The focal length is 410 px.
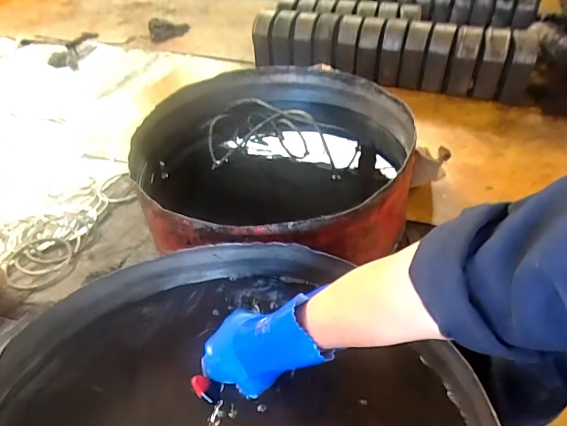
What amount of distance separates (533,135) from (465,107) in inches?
9.57

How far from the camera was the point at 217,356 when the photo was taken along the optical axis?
1.653 ft

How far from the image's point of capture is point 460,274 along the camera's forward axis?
279mm

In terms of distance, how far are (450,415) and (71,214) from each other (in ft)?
3.694

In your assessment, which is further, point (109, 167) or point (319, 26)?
point (319, 26)

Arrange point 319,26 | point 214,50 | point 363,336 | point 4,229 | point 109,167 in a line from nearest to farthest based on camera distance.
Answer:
point 363,336
point 4,229
point 109,167
point 319,26
point 214,50

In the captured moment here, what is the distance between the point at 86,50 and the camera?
7.962ft

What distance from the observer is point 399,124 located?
864mm

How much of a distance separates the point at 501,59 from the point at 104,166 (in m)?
1.395

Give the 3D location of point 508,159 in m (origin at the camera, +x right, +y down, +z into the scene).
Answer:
(0.686, -0.162, 1.246)

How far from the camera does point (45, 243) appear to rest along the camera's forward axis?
113.2cm

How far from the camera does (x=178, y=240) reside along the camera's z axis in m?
0.683

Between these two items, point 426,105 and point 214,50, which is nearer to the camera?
point 426,105

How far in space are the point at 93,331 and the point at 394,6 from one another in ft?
5.808

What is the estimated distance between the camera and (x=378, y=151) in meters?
1.003

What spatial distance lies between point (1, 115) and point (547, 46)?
2264mm

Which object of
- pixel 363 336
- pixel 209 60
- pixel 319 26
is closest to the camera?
pixel 363 336

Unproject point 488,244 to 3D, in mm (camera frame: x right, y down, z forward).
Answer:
(136, 21, 273)

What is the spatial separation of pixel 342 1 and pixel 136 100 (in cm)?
104.6

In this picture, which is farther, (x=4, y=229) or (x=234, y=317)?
(x=4, y=229)

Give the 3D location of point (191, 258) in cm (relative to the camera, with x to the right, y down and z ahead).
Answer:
(-13.3, 6.6, 59.3)

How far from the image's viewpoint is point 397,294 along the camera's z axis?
0.353 meters

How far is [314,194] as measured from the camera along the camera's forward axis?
1096 mm
